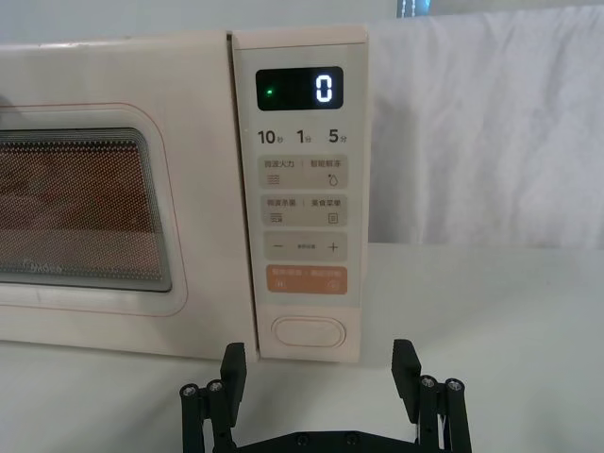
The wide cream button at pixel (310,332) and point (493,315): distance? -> ~203 millimetres.
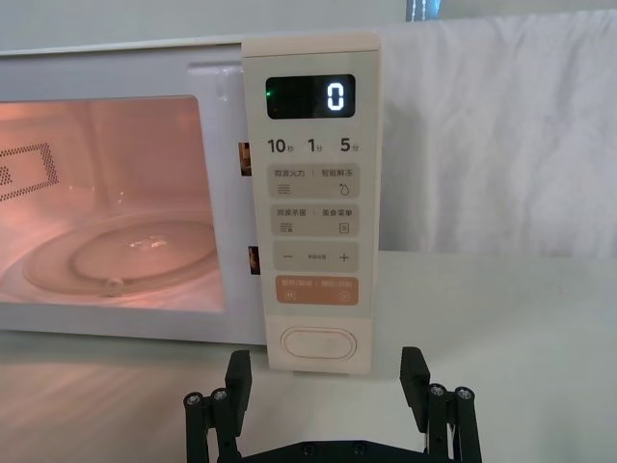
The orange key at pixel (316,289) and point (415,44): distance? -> ~440 millimetres.
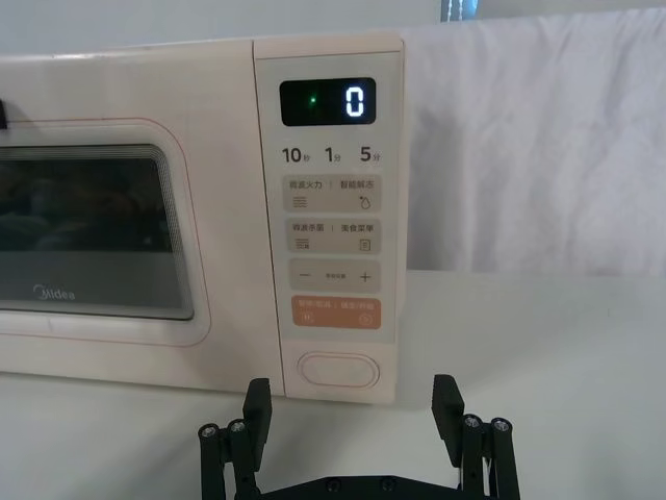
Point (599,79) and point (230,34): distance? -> ~624 millimetres.
